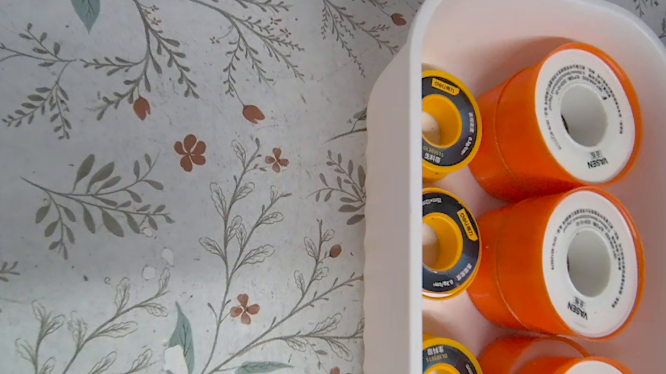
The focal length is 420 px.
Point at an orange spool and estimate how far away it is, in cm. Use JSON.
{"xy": [562, 114], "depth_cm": 23.3}
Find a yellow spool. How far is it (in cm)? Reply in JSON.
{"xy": [449, 104], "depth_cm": 22.7}
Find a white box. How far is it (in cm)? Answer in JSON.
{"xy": [491, 22], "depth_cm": 22.0}
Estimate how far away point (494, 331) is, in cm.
25.2
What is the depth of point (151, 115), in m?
0.213
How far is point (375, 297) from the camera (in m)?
0.210
